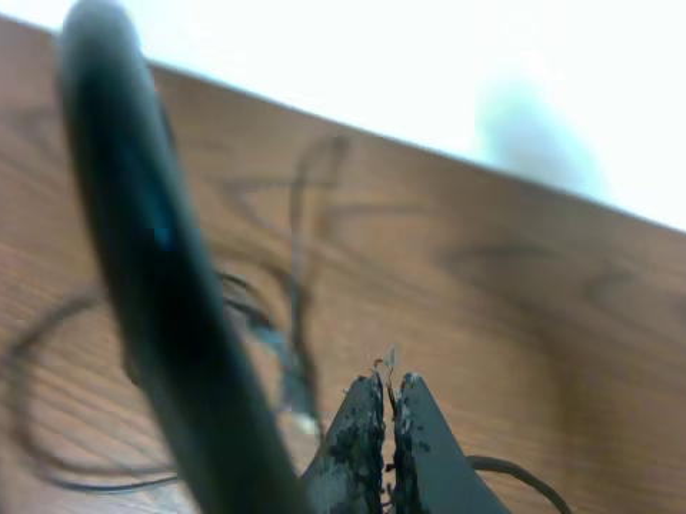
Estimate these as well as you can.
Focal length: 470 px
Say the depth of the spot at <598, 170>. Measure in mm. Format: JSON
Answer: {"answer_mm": 392}
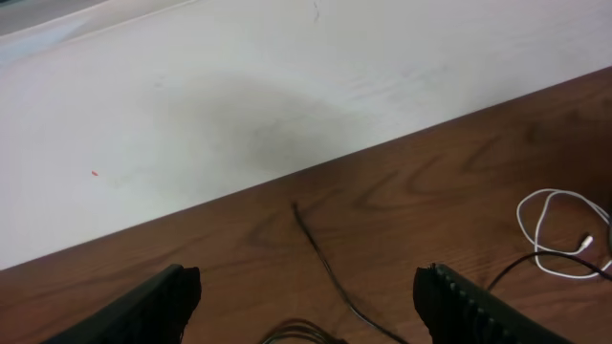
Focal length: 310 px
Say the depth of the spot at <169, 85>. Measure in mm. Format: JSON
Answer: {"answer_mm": 370}
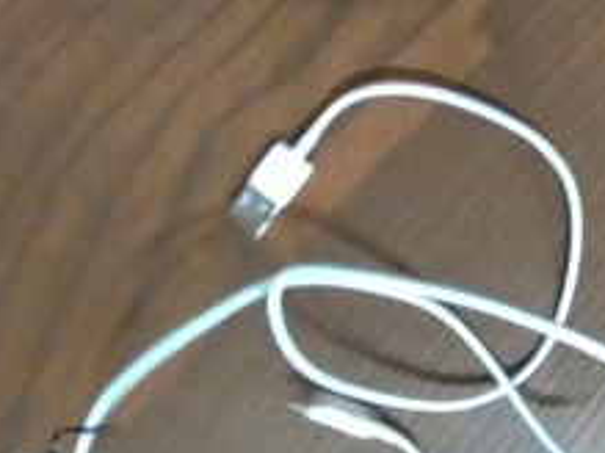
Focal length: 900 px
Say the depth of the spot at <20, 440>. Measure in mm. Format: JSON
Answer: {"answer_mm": 292}
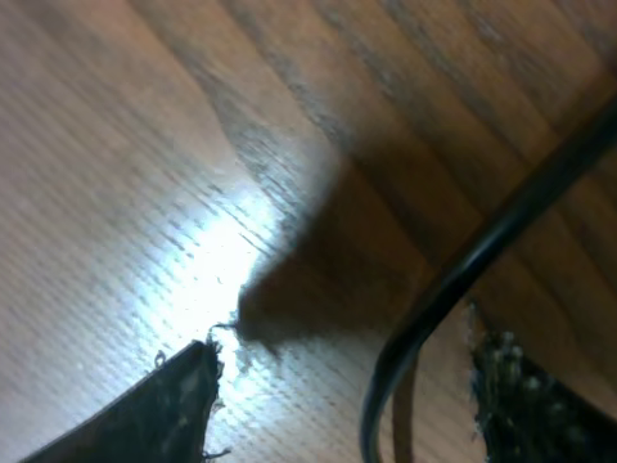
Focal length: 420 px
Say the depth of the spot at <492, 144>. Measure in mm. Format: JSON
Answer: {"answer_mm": 82}
